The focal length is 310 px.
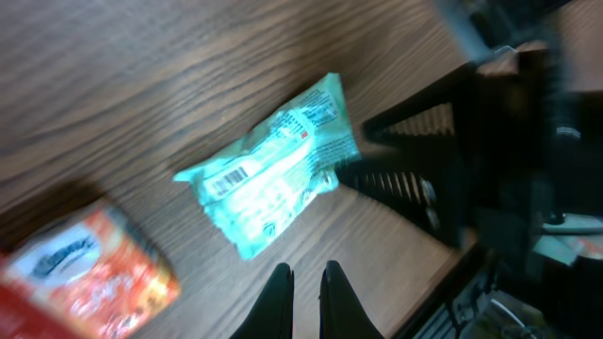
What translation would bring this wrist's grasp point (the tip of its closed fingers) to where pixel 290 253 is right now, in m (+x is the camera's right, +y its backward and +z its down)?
(-0.010, -0.163, 0.037)

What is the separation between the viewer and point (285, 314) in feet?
0.22

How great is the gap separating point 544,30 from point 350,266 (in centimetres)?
24.4

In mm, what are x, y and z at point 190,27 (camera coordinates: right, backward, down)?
(-68, -183, -85)

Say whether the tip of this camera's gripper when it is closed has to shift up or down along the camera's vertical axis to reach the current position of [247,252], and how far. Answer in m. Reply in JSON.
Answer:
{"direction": "down", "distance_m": 0.025}

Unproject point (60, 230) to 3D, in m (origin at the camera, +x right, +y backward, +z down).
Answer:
(-0.124, -0.154, 0.031)

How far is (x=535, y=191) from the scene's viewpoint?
0.11 meters

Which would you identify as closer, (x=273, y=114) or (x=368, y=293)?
(x=273, y=114)

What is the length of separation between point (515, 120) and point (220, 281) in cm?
21.3

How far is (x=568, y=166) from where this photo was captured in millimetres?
121

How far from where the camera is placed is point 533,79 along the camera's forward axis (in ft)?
0.44

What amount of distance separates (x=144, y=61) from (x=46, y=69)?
0.05 m

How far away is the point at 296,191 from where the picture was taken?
21.7cm

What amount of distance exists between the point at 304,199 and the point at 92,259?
13.1cm

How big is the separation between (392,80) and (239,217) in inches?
7.02

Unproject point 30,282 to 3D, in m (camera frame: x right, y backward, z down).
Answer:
(-0.134, -0.148, 0.055)

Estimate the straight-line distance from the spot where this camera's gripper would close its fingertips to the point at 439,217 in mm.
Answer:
90

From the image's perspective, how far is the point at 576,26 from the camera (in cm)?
40.9

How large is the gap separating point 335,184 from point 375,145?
7.4cm

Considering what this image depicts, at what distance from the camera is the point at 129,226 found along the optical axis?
0.18 m

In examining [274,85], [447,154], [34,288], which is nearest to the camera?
[447,154]

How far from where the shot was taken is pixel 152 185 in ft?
0.63

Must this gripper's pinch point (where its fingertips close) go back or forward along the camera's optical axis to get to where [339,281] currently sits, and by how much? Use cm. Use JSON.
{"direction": "back", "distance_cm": 1.7}

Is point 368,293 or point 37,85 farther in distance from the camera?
point 368,293

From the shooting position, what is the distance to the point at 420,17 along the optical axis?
0.27 m

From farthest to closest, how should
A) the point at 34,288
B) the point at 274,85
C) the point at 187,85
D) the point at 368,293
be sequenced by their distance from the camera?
1. the point at 368,293
2. the point at 274,85
3. the point at 187,85
4. the point at 34,288
